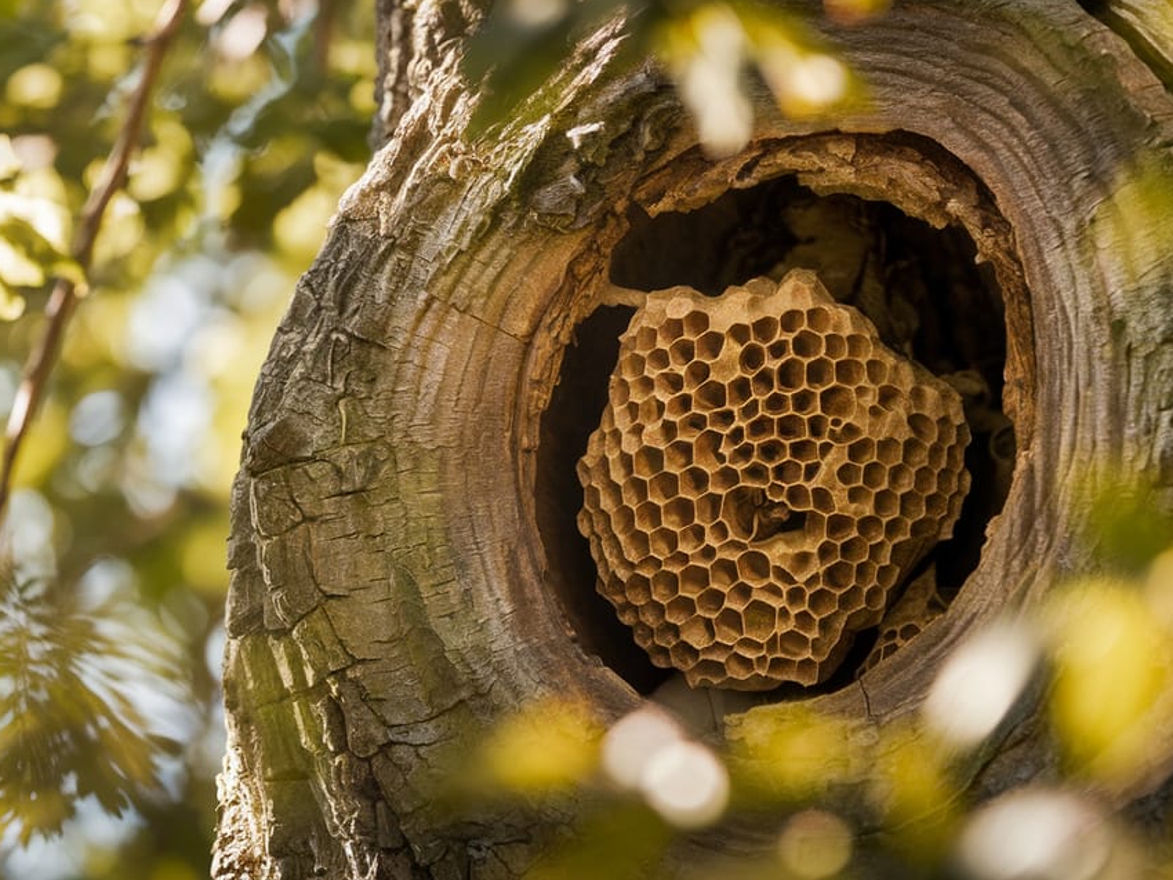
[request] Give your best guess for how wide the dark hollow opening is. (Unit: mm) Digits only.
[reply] 110
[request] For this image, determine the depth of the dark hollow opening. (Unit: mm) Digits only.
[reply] 490
